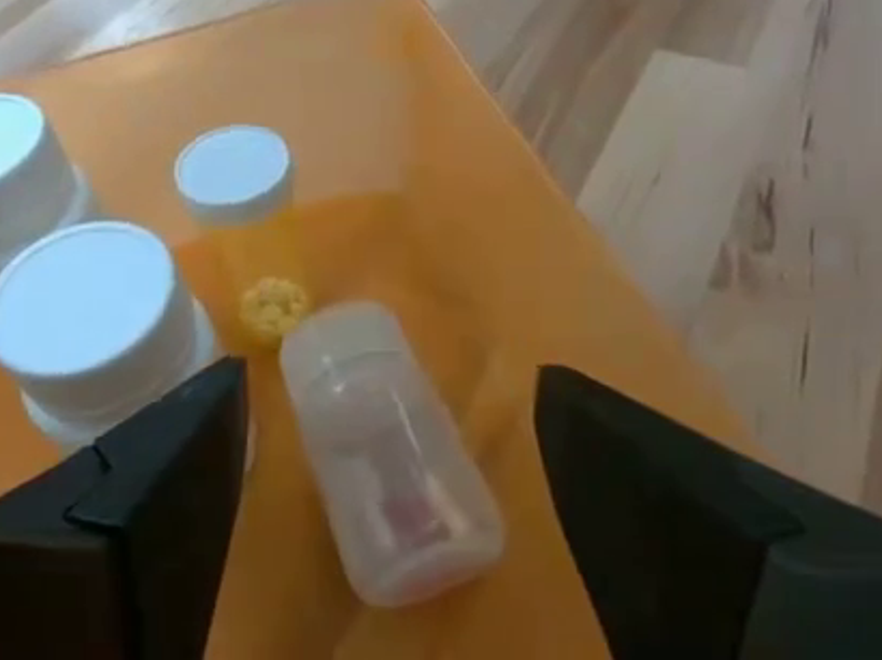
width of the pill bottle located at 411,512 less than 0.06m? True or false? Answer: true
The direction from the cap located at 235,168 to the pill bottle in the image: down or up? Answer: down
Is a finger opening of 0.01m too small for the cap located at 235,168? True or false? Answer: true
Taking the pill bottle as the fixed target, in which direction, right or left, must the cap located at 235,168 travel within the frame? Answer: right
